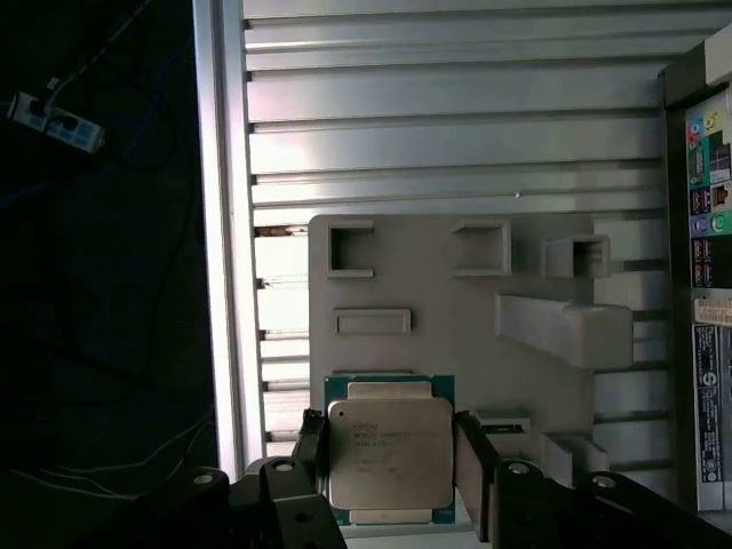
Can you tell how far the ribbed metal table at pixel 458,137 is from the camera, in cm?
About 34.5 centimeters
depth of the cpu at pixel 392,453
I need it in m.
About 0.151 meters
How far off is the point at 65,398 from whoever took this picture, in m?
About 1.166 meters
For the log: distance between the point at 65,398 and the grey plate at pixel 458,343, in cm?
About 120.8 centimeters
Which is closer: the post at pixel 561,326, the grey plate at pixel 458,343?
The post
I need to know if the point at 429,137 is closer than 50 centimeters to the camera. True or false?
True
